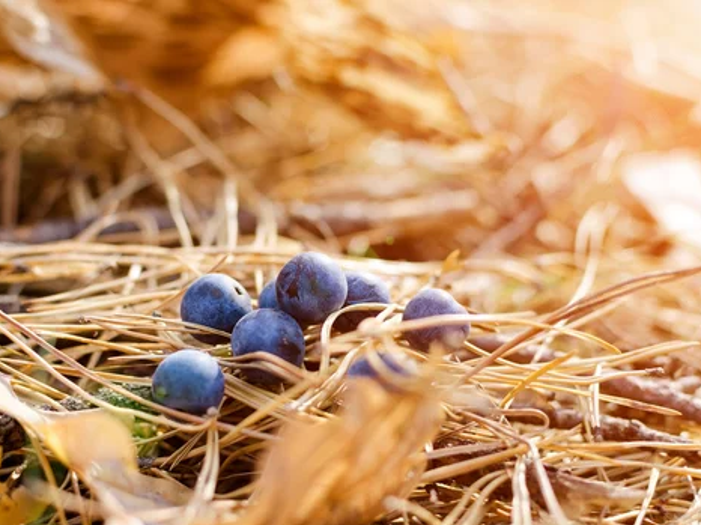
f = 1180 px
(1) Looking at this picture, how long is the cluster of blueberry at [285, 324]?
1) 112mm
2) 26mm
3) 234mm
4) 54mm
Solution: 4
(2) Quick one: depth of the cluster of blueberry at [285, 324]?
1) 117mm
2) 209mm
Solution: 2
(3) Quick check: width of the blueberry at [268, 340]? Measure in mm.
Solution: 13mm.
(4) Say which is more distant from the camera: the curled dry leaf at [286, 483] or the blueberry at [268, 340].
1) the blueberry
2) the curled dry leaf
Solution: 1
